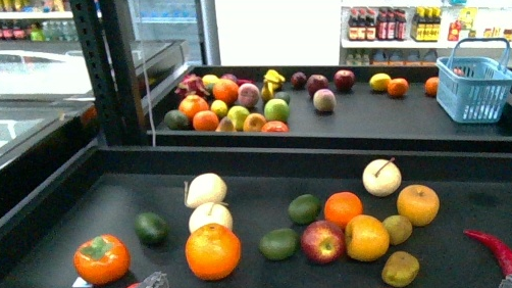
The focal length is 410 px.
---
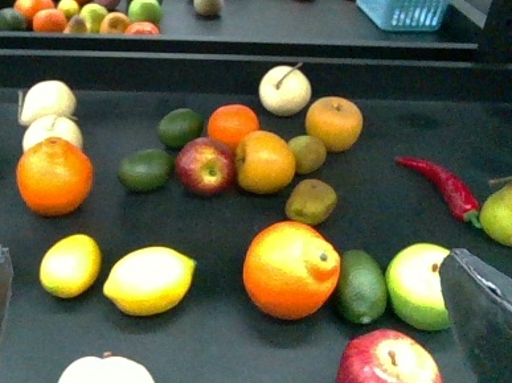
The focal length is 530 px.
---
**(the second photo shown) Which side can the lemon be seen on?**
left

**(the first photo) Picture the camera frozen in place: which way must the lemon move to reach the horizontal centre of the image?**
left

